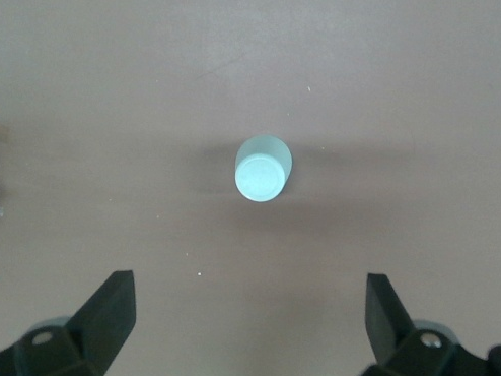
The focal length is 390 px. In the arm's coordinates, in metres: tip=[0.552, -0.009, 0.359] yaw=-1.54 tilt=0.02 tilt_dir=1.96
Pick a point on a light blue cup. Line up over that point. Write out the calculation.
Light blue cup: pixel (263, 163)
Going straight down, the gripper lands at: (273, 162)
Offset right in the image ≈ -0.012 m
Offset up in the image ≈ -0.001 m
Image right, in the arm's axes = (cos(yaw), sin(yaw)) = (cos(-1.54), sin(-1.54)) = (0.031, -1.000)
Image up, in the arm's axes = (-sin(yaw), cos(yaw)) = (1.000, 0.031)
Move = offset right · image right + offset up · image up = -0.012 · (0.031, -1.000) + (-0.001) · (1.000, 0.031) = (-0.001, 0.012) m
Target = tip + move = (0.552, -0.009) + (-0.001, 0.012) = (0.551, 0.003) m
Length of the move = √((-0.001)² + 0.012²) = 0.012 m
Lined up already (within 0.02 m)? 0.012 < 0.02, so yes
